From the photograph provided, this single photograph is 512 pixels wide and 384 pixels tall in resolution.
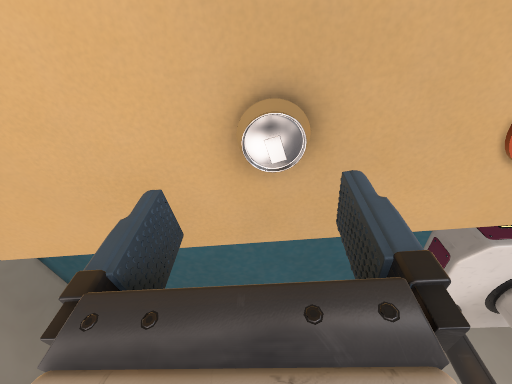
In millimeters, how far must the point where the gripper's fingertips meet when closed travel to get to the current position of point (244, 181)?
123

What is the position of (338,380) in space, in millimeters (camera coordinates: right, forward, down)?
(17, 46, 38)

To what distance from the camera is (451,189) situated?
25.2 cm

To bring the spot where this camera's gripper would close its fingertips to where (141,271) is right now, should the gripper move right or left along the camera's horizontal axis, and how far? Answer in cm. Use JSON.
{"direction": "left", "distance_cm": 4.9}

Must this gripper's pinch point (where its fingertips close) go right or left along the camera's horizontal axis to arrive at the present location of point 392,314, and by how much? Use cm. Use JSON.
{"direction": "right", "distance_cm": 3.4}

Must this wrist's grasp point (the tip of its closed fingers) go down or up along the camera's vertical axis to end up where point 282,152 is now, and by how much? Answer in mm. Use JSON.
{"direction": "up", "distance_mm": 43}

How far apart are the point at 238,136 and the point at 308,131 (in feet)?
0.198

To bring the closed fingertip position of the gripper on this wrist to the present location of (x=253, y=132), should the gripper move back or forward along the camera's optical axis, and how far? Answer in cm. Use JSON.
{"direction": "forward", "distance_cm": 5.7}

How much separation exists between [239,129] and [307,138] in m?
0.059

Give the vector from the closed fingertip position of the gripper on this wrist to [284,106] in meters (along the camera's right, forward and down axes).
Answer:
(0.024, 0.050, -0.076)

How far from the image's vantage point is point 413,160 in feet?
0.756

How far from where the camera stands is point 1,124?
0.714 ft

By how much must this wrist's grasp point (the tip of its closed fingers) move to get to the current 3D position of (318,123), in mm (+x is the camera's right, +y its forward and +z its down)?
(59, 78, -71)

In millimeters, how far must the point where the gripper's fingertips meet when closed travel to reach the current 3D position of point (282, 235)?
185

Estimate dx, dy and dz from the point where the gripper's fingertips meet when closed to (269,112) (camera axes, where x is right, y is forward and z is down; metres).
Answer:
(0.012, 0.045, -0.070)

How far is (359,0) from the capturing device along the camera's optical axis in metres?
0.155

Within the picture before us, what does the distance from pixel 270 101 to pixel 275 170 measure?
0.059 meters

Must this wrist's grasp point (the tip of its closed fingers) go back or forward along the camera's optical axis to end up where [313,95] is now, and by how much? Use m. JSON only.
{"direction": "forward", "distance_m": 0.063}

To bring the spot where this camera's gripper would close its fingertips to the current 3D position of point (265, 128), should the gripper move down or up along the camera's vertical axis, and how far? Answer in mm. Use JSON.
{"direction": "up", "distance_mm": 60}

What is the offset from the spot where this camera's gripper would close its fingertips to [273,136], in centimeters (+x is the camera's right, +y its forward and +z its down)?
(1.6, 5.9, -5.5)
